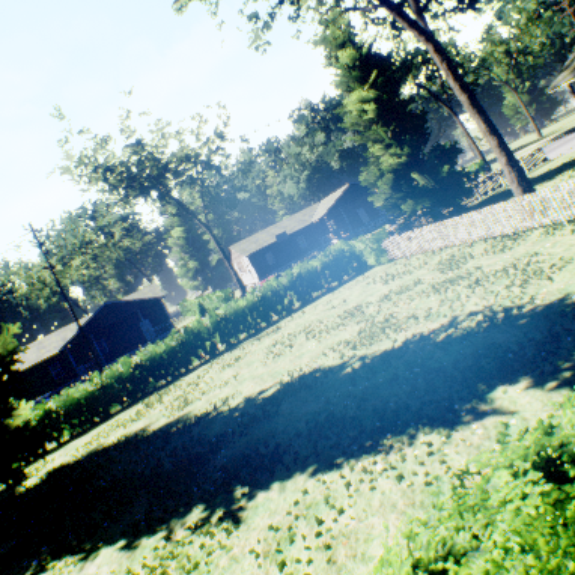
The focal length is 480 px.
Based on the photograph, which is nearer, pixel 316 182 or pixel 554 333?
pixel 554 333

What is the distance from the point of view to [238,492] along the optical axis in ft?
32.0

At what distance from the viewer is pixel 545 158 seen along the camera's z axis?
3664 cm

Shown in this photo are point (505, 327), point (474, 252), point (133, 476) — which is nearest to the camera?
point (505, 327)

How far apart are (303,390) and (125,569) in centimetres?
594

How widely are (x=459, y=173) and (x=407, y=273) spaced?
38.6 ft

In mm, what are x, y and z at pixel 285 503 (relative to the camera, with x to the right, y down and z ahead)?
(-49, 3463, 8521)

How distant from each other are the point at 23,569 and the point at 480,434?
10.5 metres

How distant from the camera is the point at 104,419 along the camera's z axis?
83.8ft

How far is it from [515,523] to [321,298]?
24.7 meters

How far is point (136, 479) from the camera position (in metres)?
13.6

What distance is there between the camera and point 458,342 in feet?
37.0

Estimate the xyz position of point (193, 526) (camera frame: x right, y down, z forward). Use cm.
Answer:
(-172, 423, 943)

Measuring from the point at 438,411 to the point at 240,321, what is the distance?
19839mm

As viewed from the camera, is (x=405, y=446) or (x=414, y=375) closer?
(x=405, y=446)

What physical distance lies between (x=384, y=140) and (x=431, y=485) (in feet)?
91.8

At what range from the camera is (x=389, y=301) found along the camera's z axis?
60.9 ft

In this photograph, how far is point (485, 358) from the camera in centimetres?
978

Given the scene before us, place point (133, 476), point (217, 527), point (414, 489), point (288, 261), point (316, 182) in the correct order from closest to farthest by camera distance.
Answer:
point (414, 489) → point (217, 527) → point (133, 476) → point (288, 261) → point (316, 182)

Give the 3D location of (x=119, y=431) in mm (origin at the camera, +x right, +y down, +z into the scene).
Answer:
(-6938, 5765, 20797)

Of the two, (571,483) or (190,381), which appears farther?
(190,381)

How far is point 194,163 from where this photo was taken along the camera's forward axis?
46580 mm

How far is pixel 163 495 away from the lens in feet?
37.9
